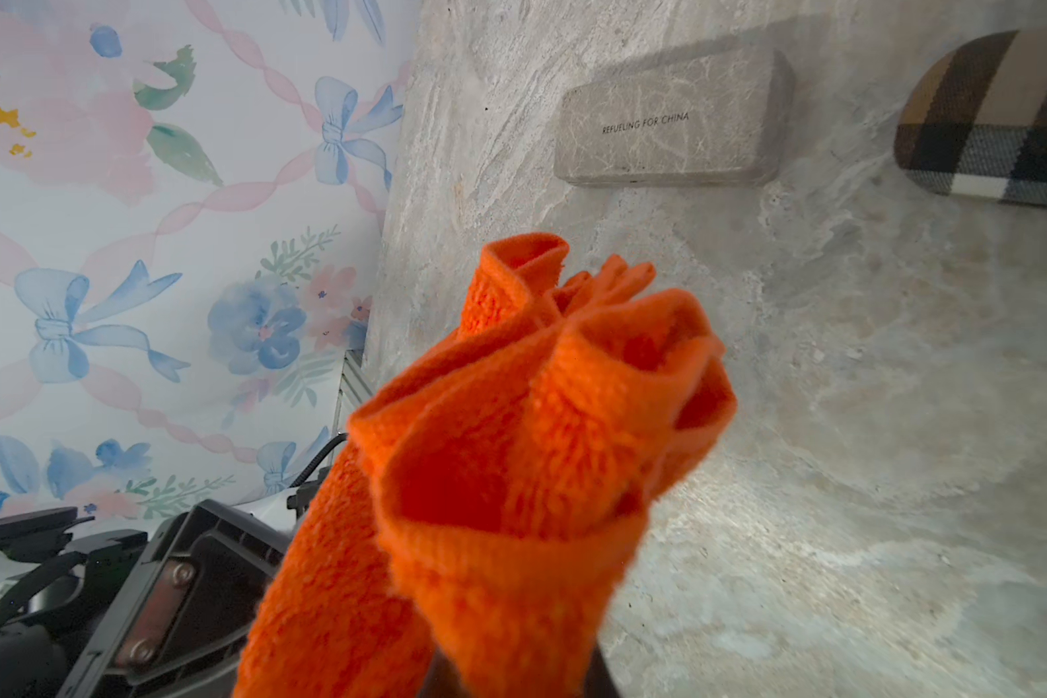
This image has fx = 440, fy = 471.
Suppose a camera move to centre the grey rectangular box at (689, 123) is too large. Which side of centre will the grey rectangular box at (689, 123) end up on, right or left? left
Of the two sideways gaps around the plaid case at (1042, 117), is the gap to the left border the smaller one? no
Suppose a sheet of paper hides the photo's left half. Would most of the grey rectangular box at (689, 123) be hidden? no
